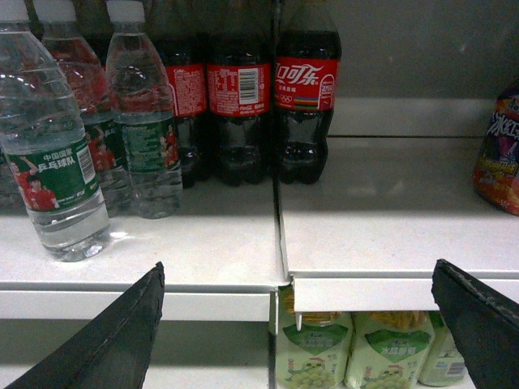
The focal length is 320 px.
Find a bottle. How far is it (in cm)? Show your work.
Location: (139, 89)
Edges: (113, 112), (172, 102)
Apparent size = √((172 − 113)² + (112 − 102)²) = 60 px
Physical size ≈ 5.9 cm
Depth = focal length × physical size ÷ apparent size = 320 × 5.9 ÷ 60 = 31.5 cm
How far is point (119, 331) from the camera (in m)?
0.073
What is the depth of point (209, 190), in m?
0.445
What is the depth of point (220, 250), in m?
0.341
